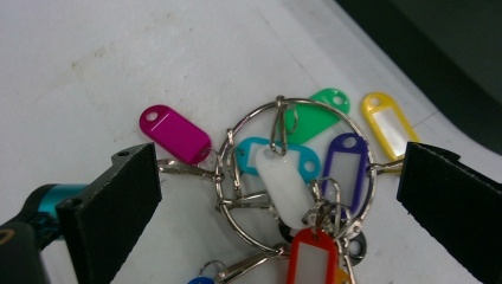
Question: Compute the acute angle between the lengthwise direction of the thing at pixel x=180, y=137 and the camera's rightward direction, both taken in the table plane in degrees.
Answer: 37

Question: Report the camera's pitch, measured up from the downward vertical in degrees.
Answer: 16

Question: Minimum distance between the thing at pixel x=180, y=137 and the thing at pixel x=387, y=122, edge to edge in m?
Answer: 0.092

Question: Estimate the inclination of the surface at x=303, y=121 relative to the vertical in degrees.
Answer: 85

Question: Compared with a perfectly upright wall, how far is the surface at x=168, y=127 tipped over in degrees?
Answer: 85

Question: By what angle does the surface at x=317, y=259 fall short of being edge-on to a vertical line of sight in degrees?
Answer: 70

